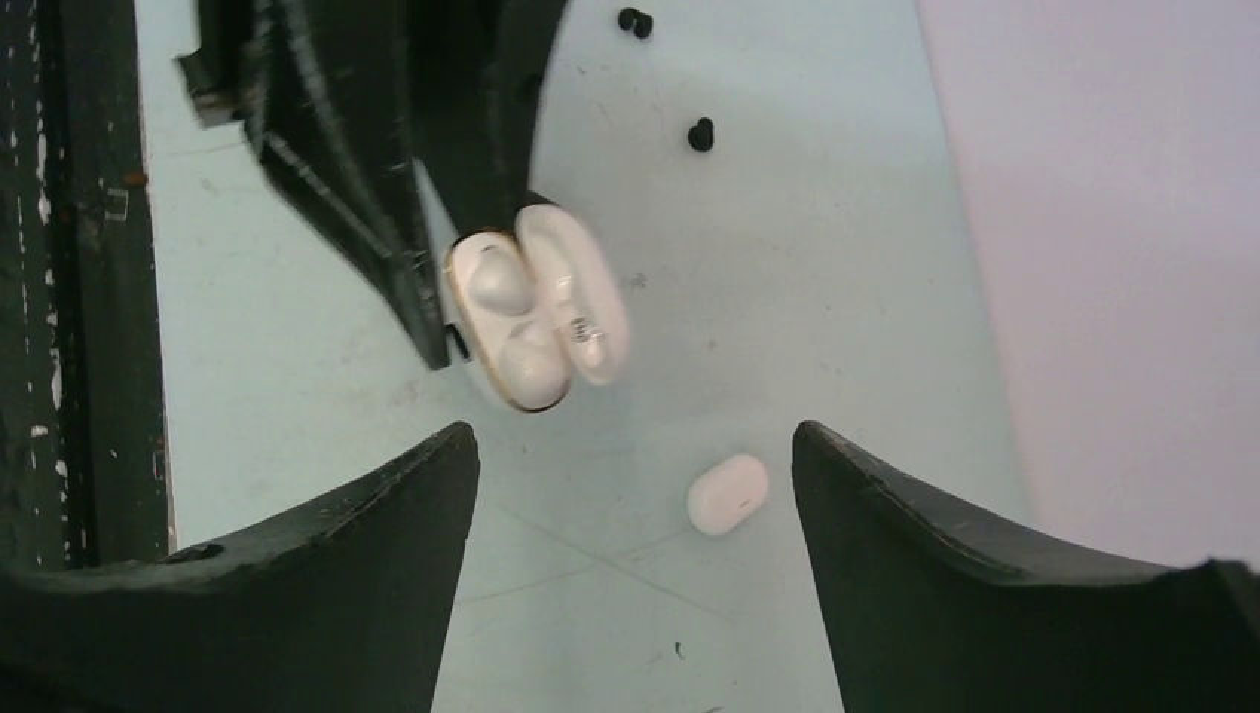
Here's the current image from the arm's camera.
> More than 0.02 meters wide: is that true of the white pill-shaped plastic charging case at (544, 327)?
Yes
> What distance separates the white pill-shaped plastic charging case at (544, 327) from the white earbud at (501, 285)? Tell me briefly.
I get 0.017 meters.
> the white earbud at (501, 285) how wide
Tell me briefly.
0.016 meters, roughly.
